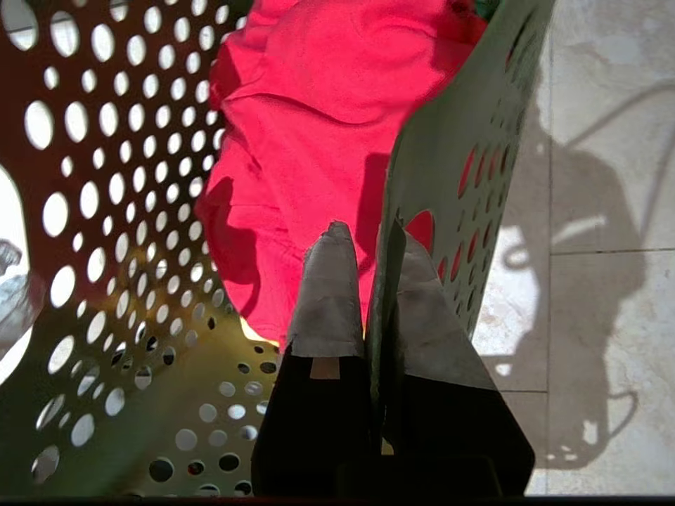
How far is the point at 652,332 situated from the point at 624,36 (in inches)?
14.97

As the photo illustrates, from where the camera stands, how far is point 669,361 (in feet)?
2.02

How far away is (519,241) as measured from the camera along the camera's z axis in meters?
0.63

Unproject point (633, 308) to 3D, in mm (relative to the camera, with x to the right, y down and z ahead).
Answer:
(394, 75, 612)

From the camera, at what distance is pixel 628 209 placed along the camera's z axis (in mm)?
591

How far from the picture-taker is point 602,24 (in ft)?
1.83

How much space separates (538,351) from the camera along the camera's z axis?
25.50 inches

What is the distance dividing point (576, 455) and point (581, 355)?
154 millimetres

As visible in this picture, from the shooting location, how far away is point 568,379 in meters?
0.65

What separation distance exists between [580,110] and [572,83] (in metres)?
0.04

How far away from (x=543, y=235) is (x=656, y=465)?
1.200 feet

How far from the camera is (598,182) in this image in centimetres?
59.3

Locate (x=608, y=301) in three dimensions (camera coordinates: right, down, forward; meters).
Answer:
(0.364, 0.065, 0.617)

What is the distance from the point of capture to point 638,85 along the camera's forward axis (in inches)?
22.15

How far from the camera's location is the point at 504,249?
2.089ft

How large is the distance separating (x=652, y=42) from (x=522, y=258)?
30.1 centimetres

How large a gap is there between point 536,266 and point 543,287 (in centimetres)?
3.2

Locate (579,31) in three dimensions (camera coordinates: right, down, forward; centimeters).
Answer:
(29.9, -27.5, 56.7)
